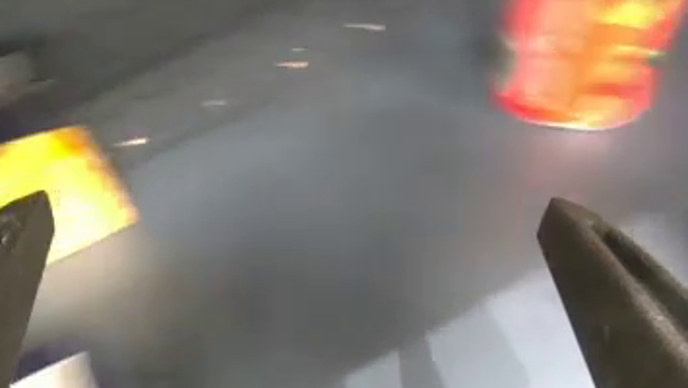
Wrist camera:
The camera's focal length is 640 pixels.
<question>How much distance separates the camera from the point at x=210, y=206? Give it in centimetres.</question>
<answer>approximately 30.8 cm</answer>
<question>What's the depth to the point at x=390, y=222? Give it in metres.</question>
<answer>approximately 0.300 m</answer>
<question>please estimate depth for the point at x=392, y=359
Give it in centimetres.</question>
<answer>approximately 26.2 cm</answer>
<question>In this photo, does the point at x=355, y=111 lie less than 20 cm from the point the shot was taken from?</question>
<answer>no</answer>
